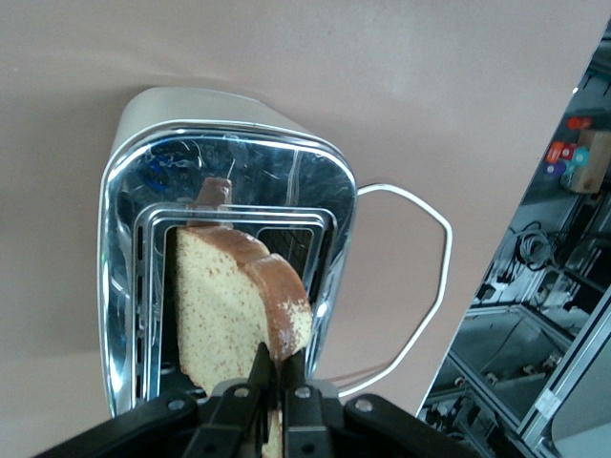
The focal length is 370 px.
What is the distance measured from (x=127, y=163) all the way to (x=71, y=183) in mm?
201

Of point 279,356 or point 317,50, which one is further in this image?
point 317,50

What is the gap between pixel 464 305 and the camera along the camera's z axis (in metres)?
0.644

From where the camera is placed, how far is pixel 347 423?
0.107 metres

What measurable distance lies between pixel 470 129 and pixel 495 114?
42 mm

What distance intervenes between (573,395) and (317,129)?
1.197 m

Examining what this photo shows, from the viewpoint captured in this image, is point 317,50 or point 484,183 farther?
point 484,183

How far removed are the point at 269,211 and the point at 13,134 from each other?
24.5cm

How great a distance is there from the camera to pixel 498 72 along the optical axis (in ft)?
1.485

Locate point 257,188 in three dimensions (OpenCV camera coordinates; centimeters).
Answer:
(-2.8, -2.4, 20.6)

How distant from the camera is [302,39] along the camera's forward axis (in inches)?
13.81

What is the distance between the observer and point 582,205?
177.6 centimetres

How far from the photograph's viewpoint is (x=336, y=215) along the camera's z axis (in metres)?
0.235

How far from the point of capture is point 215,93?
0.322m

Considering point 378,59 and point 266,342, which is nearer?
point 266,342

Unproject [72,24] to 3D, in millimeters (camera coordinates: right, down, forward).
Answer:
(-183, -160, 283)

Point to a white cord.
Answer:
(445, 266)

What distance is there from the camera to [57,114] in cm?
30.5
